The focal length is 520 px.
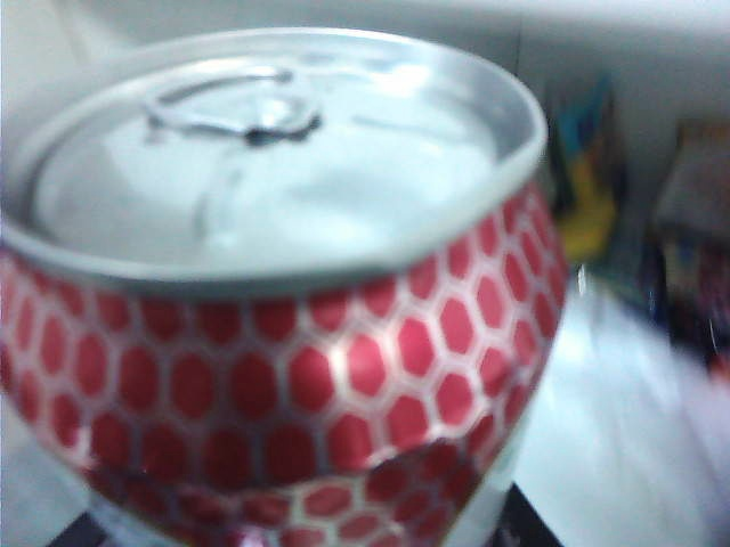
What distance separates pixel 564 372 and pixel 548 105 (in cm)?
34.0

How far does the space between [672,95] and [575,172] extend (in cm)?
13.4

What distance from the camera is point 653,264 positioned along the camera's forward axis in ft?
1.848

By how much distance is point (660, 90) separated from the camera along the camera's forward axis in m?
0.600

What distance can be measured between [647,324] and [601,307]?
0.045 meters

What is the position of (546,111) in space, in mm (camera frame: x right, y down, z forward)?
(216, -199, 643)

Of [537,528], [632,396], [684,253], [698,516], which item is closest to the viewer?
[537,528]

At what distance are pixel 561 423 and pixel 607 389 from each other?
0.054 meters

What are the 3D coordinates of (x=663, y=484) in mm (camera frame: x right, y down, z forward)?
(227, 166, 405)

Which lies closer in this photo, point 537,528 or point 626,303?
point 537,528

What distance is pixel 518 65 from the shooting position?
691 millimetres

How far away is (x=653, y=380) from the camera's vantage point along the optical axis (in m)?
0.474

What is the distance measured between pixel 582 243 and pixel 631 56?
0.765 ft

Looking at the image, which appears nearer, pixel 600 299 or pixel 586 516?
pixel 586 516

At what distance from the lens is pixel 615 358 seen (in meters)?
0.500

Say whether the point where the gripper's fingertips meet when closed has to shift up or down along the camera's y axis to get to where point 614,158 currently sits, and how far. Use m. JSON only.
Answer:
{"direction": "up", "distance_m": 0.175}

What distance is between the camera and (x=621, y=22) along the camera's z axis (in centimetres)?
59.2

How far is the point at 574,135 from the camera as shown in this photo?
60.9 cm

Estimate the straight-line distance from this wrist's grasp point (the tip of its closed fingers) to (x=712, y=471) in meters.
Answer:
0.421

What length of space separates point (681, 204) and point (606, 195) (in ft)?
0.265

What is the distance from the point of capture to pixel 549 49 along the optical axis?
0.659 meters

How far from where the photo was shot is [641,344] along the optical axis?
0.506 meters

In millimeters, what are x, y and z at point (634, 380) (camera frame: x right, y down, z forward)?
(241, 99, 478)

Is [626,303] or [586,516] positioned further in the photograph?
[626,303]

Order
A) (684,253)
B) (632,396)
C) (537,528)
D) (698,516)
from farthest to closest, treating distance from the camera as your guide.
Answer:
(684,253), (632,396), (698,516), (537,528)

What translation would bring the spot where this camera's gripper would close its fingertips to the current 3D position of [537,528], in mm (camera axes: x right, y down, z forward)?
(35, 2, -15)
